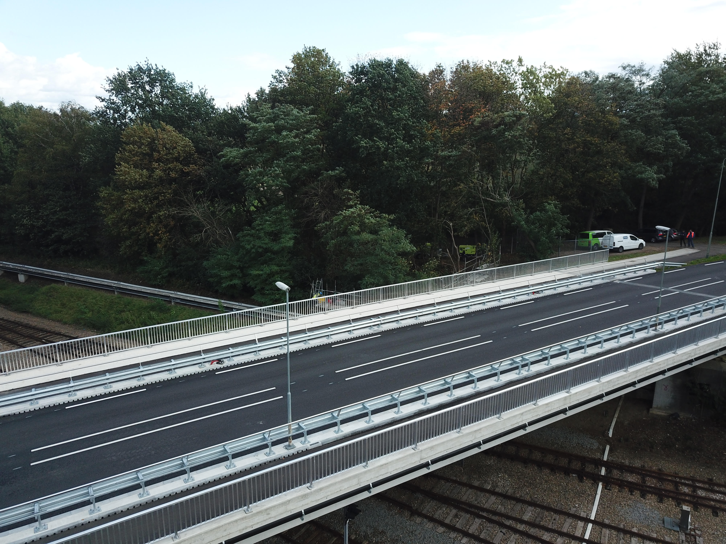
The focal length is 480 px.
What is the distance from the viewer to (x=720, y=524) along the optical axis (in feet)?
50.9

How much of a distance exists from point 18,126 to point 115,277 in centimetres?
2464

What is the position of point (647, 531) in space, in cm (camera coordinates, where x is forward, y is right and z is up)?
(1520, 899, -820)

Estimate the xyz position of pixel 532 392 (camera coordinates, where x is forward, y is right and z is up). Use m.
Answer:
(13.33, 4.71, -3.33)

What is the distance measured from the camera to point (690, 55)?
42875 mm

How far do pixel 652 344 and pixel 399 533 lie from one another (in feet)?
33.8

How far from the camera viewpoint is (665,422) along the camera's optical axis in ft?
69.1

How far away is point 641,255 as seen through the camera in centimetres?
3616

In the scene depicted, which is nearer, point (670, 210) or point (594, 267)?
point (594, 267)

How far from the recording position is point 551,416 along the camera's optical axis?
14.5 meters

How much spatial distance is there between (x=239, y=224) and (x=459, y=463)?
958 inches

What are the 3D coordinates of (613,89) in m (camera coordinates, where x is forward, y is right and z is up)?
(39.59, 20.67, 15.08)

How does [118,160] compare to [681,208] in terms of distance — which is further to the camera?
[681,208]

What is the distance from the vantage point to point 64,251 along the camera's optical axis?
44938 millimetres

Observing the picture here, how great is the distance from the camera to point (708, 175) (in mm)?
41062

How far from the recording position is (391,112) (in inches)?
1210

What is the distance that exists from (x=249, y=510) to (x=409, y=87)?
27967 millimetres

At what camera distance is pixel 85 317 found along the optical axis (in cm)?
3206

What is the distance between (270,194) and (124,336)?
12253mm

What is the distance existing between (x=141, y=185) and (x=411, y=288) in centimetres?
2114

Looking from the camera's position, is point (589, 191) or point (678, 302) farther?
point (589, 191)

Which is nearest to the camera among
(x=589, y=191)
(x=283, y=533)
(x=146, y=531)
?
(x=146, y=531)

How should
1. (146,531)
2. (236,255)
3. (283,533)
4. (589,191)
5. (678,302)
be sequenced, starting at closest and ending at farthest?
1. (146,531)
2. (283,533)
3. (678,302)
4. (236,255)
5. (589,191)
